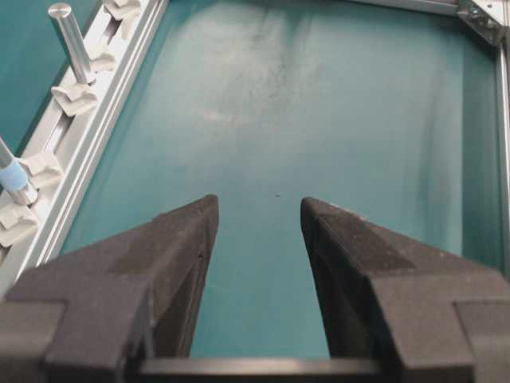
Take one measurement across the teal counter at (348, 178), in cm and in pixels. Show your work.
Physical span ~ 24.1 cm
Opposite edges: (93, 178), (496, 178)
Span in pixels = 496 - 93 = 403 px
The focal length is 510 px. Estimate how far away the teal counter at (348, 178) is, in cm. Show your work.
Depth = focal length * physical span / span in pixels = 510 * 24.1 / 403 = 30.5 cm
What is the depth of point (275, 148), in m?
0.312
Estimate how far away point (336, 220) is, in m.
0.117
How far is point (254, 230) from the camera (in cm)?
28.5
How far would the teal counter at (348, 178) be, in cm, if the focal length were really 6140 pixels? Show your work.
Depth = focal length * physical span / span in pixels = 6140 * 24.1 / 403 = 367.2 cm
